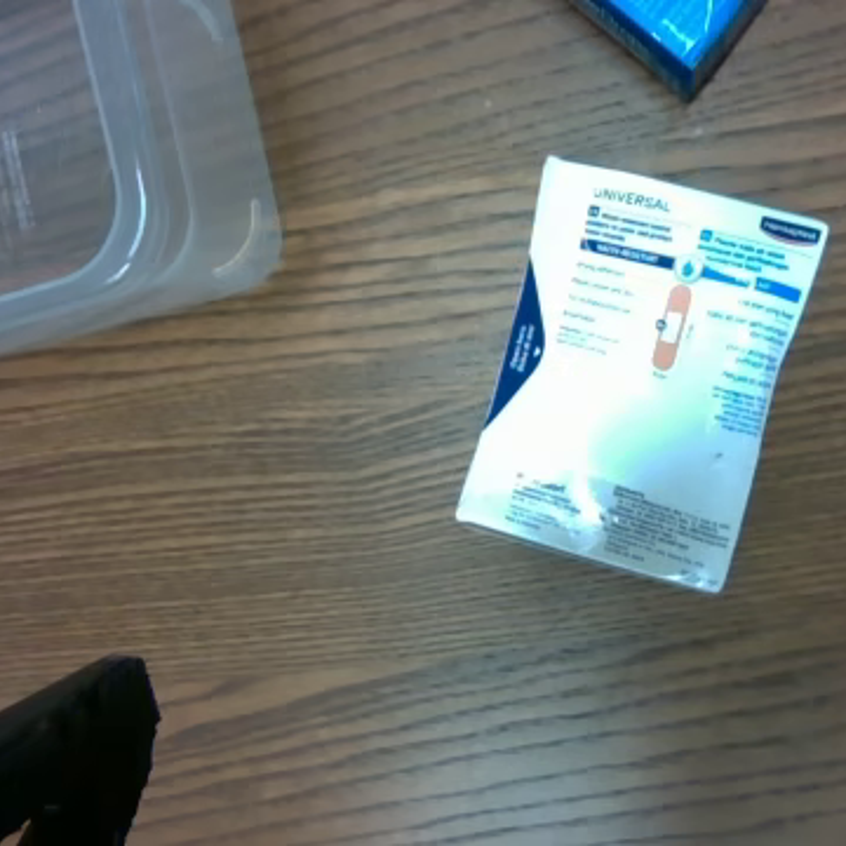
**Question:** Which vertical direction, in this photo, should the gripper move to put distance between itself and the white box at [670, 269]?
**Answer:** Down

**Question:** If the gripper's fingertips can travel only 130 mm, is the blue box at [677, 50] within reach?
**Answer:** Nope

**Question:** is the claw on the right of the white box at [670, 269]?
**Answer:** Nope

